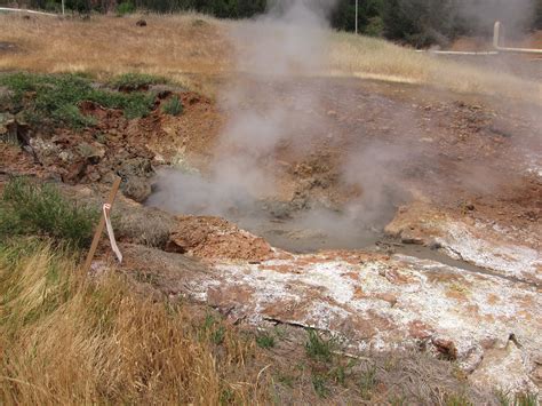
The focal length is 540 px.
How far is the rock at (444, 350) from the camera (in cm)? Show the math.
Edge pixels: (432, 338), (456, 359)
Actual size ≈ 19.9 cm
Size in pixels = √((456 - 432)² + (359 - 338)²) = 32 px
Depth = focal length × actual size / size in pixels = 540 × 19.9 / 32 = 335.8 cm
